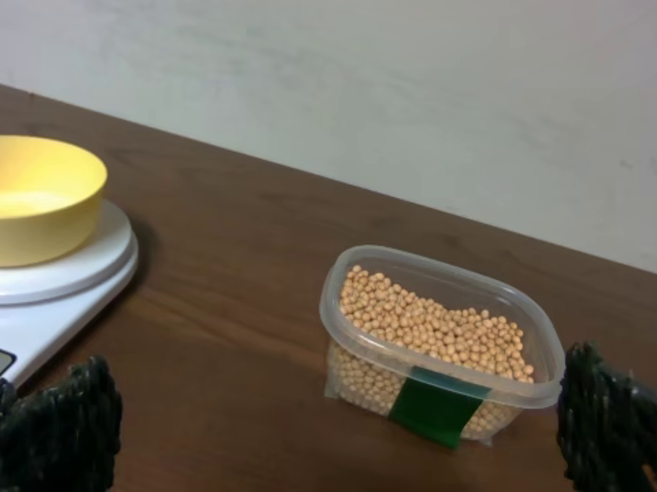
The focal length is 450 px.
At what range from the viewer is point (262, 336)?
0.34 metres

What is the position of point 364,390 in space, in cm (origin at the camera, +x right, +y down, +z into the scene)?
(2.3, 9.2, 28.5)

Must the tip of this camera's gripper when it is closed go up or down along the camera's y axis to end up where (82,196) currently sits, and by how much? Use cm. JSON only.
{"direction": "up", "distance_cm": 7.2}

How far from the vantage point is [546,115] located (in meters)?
0.53

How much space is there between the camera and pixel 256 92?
0.57m

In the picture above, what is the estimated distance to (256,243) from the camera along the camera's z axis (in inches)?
17.25

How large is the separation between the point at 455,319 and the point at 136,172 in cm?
39.0

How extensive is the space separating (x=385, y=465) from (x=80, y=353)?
0.21 meters

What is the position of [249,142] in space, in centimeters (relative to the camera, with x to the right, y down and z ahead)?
(-10.7, -14.1, 60.7)

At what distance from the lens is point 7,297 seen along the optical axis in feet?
0.88

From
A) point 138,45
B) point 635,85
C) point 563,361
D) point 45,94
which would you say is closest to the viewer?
point 563,361

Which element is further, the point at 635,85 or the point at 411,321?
the point at 635,85

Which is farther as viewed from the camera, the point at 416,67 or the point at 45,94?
the point at 45,94

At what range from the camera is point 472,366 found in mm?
276

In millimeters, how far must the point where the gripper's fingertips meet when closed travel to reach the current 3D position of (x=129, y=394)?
222

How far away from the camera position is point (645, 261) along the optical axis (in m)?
0.60

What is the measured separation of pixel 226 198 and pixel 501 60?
1.156 ft

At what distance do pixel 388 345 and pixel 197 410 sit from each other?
0.12 meters

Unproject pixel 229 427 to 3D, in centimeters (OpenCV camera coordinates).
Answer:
(-5.9, 10.9, 26.7)

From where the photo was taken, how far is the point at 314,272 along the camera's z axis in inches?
16.44

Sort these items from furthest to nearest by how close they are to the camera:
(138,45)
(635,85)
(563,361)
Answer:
1. (138,45)
2. (635,85)
3. (563,361)

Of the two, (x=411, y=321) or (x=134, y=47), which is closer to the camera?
(x=411, y=321)

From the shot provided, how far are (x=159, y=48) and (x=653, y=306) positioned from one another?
2.193 ft

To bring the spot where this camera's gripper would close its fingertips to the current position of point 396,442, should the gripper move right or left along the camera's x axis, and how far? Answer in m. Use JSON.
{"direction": "right", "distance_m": 0.043}

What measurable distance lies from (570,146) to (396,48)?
0.24 meters

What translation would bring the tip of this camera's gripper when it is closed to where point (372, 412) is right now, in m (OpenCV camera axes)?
(0.030, 0.077, 0.203)

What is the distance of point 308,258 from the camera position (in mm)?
435
